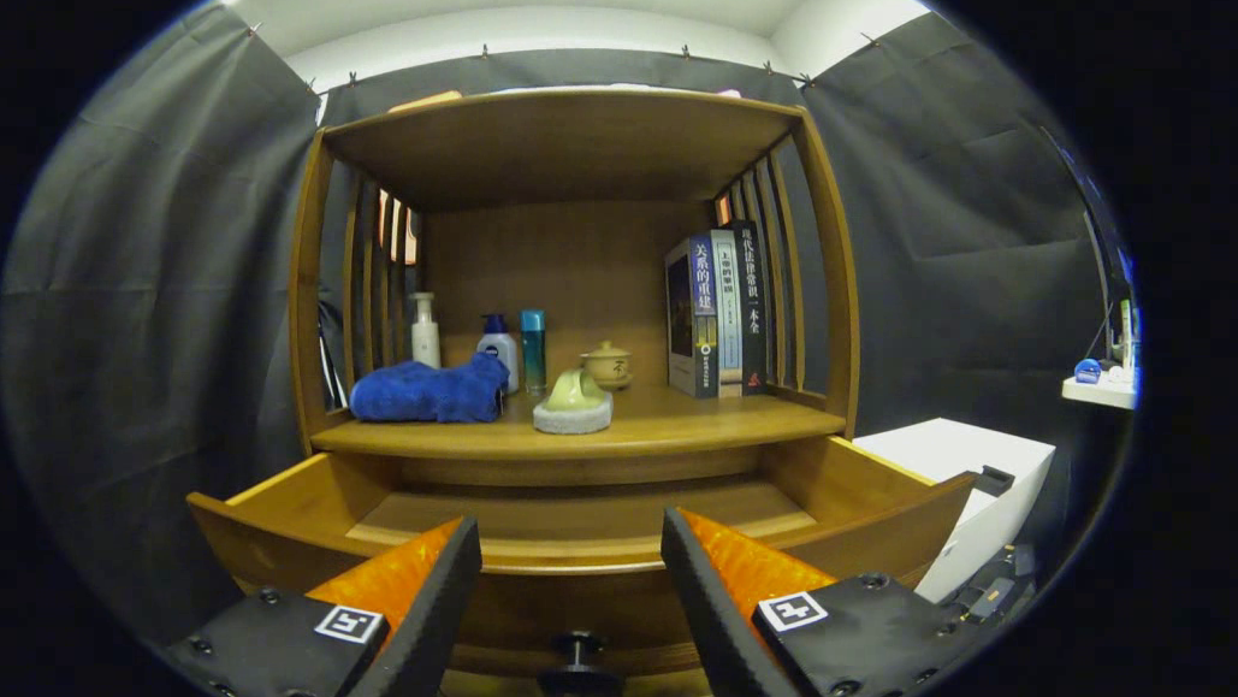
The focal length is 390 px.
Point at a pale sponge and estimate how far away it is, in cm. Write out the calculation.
Position in the image: (573, 405)
Edge pixels: (542, 402), (612, 402)
Size in pixels = 612 − 542 = 70 px
Physical size ≈ 7.2 cm
Distance = focal length × physical size ÷ size in pixels = 390 × 7.2 ÷ 70 = 40.1 cm
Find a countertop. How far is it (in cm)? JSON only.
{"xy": [702, 427], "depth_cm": 36.1}
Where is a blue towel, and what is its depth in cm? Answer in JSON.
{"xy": [432, 394], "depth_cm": 39.4}
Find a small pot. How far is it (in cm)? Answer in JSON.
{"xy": [610, 366], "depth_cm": 59.1}
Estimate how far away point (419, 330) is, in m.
0.592
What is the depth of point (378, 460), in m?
0.412
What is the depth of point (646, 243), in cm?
64.9
